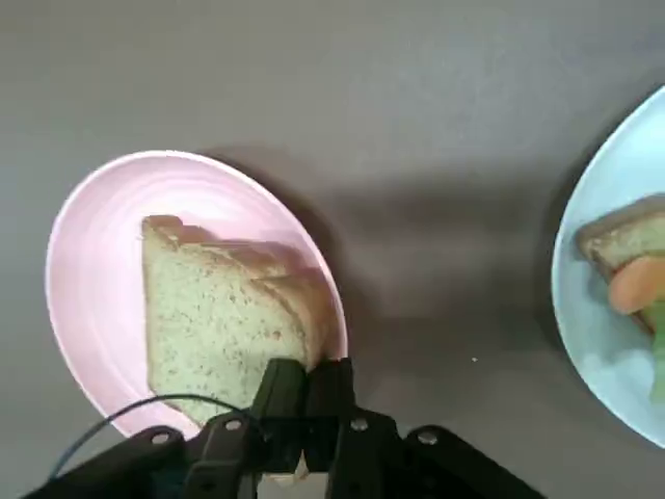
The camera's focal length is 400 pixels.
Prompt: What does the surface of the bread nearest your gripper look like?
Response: It is pale and dotted with small brown specks.

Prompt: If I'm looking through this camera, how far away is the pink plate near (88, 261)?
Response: About 258 mm.

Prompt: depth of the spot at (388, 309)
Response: Around 224 mm.

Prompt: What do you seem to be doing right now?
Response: I seem to be picking up bread from a plate, perhaps to assemble a sandwich.

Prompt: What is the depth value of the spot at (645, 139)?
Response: Roughly 165 mm from the viewpoint.

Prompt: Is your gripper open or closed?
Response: Closed or nearly closed

